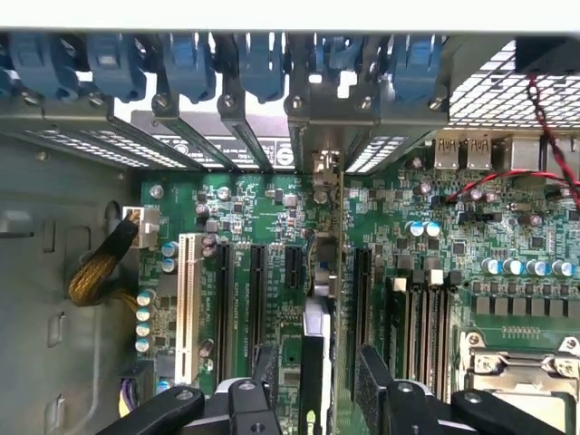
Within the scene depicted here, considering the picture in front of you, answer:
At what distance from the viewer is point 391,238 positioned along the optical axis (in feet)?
0.701

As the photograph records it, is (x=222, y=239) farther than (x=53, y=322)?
Yes

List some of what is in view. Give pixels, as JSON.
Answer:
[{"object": "gpu", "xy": [325, 300]}]

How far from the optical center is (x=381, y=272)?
0.700 ft

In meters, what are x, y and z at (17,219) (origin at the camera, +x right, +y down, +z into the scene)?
(-0.105, -0.001, 0.136)

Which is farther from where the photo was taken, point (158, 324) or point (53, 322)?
point (158, 324)

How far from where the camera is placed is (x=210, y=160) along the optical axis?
0.188 meters

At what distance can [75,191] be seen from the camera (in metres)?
0.170

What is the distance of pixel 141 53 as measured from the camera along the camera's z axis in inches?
4.02

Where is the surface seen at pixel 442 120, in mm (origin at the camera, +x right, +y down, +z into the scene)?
(45, -30, 105)

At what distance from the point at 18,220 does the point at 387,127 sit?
140mm

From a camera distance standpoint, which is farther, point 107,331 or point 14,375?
point 107,331

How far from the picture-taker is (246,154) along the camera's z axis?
175 millimetres

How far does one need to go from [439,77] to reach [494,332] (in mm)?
170

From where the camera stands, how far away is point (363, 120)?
0.347 ft

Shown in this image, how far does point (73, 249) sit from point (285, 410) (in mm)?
150

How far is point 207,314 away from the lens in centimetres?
21.7

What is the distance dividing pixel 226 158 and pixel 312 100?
8.6cm
